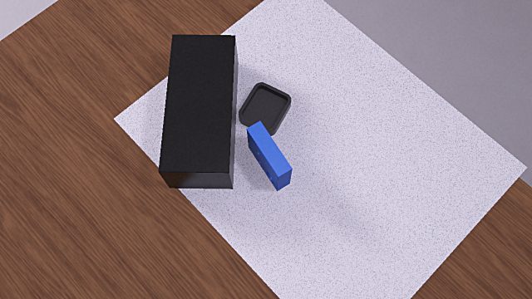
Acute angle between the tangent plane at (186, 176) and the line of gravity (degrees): 0
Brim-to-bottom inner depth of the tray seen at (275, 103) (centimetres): 1.4
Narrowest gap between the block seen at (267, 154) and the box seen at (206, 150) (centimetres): 2.2
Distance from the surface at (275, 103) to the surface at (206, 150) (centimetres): 17.6
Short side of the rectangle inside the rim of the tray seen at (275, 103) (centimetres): 5.9
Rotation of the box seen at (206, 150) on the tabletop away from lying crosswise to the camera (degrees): 89
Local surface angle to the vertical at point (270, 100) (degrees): 90
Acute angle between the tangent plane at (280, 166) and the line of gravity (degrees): 90
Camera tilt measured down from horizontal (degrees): 69
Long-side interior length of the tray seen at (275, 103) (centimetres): 6.8
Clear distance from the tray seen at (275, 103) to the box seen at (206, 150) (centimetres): 0.5
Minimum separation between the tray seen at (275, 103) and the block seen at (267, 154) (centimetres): 1.0
